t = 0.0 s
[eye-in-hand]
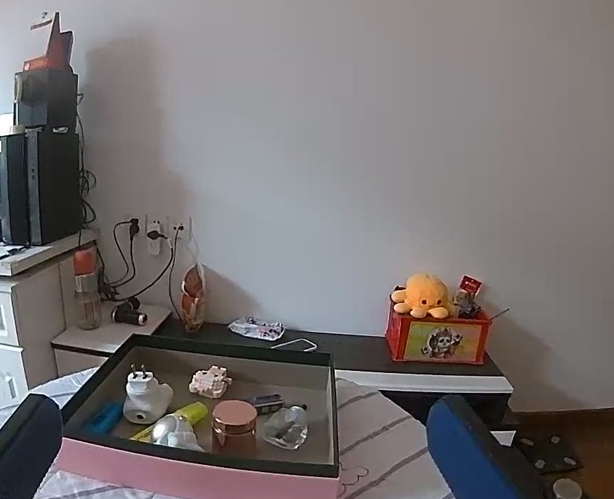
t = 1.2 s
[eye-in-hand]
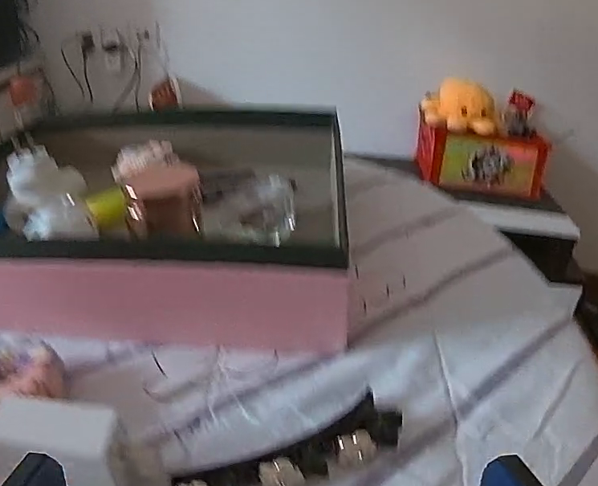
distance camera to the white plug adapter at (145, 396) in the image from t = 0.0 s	1.4 feet
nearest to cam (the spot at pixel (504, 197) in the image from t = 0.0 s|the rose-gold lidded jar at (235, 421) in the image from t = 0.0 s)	the rose-gold lidded jar at (235, 421) in the image from t = 0.0 s
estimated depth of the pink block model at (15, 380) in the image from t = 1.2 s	0.6 feet
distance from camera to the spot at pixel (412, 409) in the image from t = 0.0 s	4.0 feet
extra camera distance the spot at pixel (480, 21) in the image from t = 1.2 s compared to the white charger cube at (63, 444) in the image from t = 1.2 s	3.5 feet
